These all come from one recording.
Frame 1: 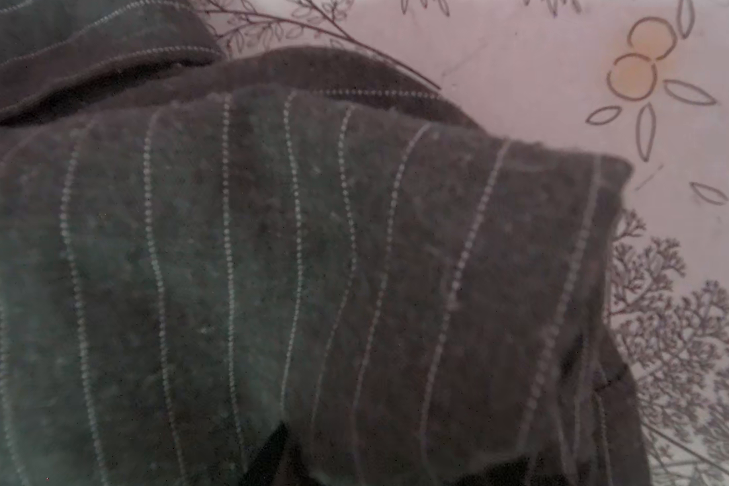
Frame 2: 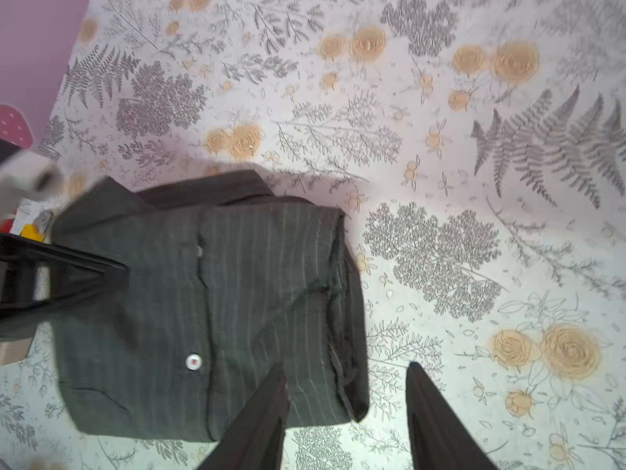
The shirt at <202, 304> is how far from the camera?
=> I'd say 23 cm.
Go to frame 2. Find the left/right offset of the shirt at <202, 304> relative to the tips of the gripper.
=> 12 cm to the left.
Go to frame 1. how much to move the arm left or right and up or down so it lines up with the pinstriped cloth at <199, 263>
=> Go 3 cm to the left and 4 cm up.
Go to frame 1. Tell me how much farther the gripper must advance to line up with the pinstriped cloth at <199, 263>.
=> Close to 1 cm.
